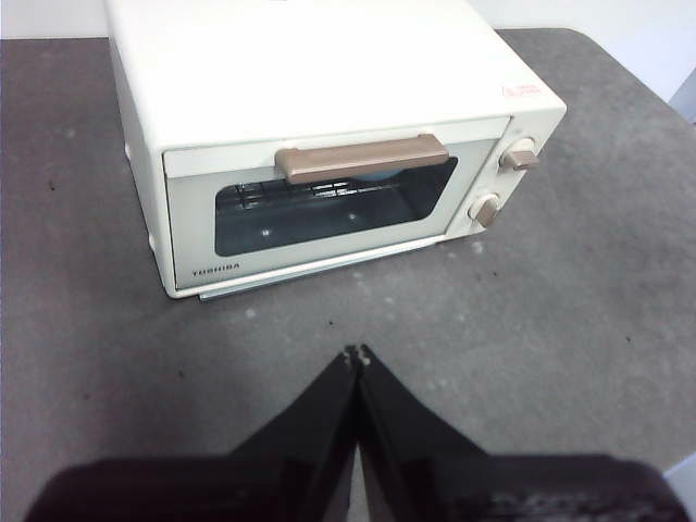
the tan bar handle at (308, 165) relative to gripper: Left by 3 cm, up by 1 cm, forward by 24 cm.
